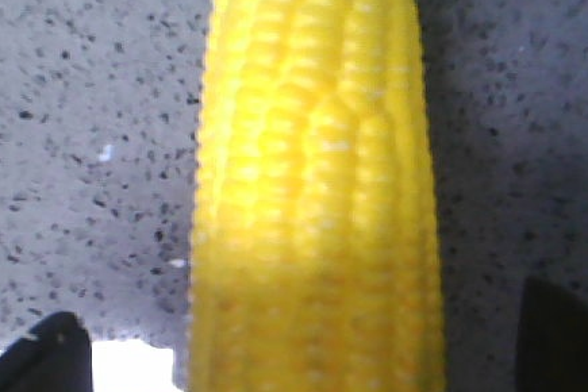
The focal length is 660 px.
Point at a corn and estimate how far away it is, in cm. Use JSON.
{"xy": [318, 385], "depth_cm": 10.8}
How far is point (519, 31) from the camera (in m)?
0.15
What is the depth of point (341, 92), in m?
0.12
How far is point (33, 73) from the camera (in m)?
0.16
